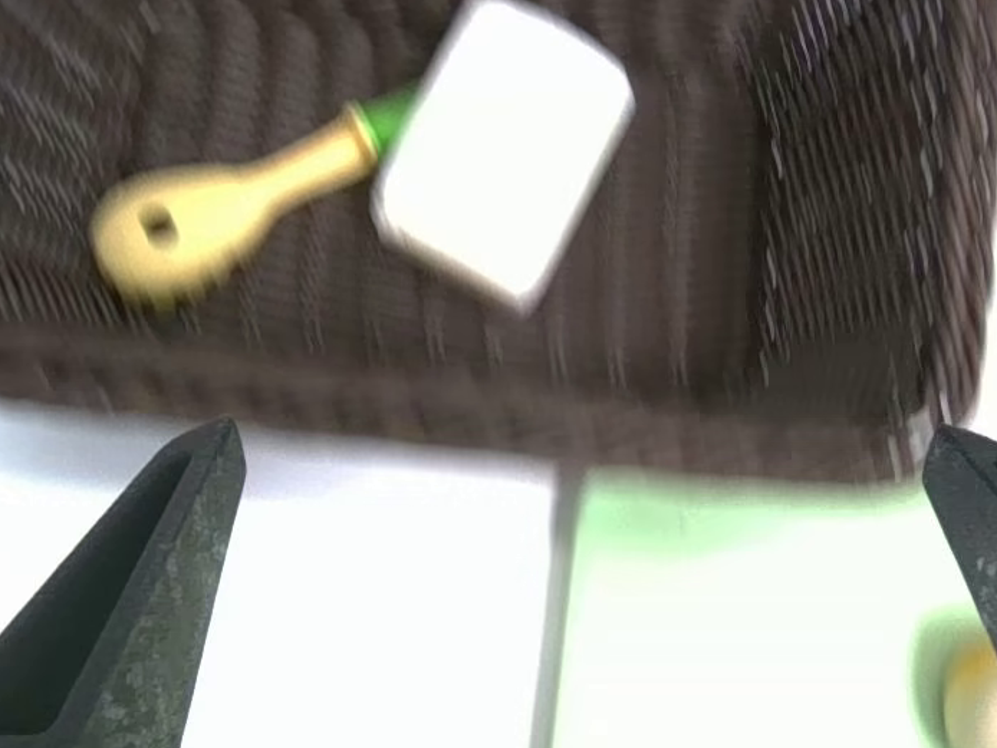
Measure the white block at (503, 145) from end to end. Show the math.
Actual size ~ 9.3 cm
Edges: (440, 271), (566, 23)
Size in the image = sqrt((566 - 440)**2 + (271 - 23)**2) = 278 px
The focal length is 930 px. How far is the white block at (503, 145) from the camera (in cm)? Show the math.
Distance = focal length * actual size / size in the image = 930 * 9.3 / 278 = 31.1 cm
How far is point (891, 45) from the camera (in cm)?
27.8
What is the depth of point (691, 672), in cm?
32.5
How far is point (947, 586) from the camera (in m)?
0.338
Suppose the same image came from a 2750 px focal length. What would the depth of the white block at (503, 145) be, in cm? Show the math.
Distance = focal length * actual size / size in the image = 2750 * 9.3 / 278 = 92.0 cm
